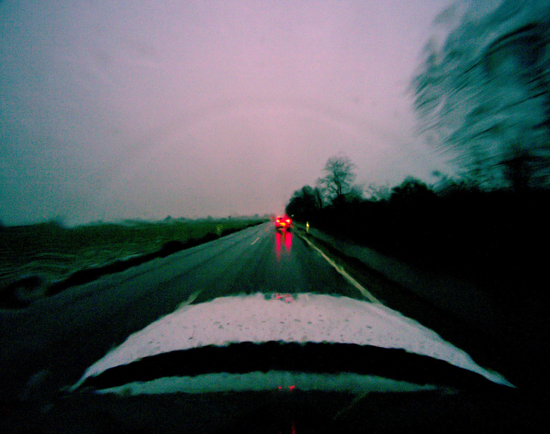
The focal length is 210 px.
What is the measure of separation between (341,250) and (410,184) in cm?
4804

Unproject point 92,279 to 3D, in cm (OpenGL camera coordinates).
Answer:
(-560, -190, -619)

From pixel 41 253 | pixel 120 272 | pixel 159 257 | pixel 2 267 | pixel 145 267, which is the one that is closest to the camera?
pixel 120 272

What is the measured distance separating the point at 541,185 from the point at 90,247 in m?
31.4

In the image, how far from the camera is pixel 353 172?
37.2 metres

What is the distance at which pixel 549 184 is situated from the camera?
5147 mm

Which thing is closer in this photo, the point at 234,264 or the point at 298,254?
the point at 234,264

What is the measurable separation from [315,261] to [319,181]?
33798 millimetres

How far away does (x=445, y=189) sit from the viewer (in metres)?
22.0

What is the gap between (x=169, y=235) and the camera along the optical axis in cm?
3438

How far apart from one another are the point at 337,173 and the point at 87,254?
35546mm

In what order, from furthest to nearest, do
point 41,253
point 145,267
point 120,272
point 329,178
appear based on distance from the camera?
point 329,178 → point 41,253 → point 145,267 → point 120,272

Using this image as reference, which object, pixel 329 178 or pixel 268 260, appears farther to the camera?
pixel 329 178

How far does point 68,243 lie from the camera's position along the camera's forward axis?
2798 centimetres

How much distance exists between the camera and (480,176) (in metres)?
5.94

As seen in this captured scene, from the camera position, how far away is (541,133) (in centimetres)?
516

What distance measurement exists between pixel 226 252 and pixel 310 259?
4198mm

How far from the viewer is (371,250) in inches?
407

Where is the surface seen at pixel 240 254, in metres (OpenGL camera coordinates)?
(-1.63, -1.64, -8.71)

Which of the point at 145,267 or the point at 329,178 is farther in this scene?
the point at 329,178

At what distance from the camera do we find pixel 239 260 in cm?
729

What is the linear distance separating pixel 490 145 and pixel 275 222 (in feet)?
59.4

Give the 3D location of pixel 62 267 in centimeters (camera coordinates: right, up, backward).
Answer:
(-1245, -297, -1185)
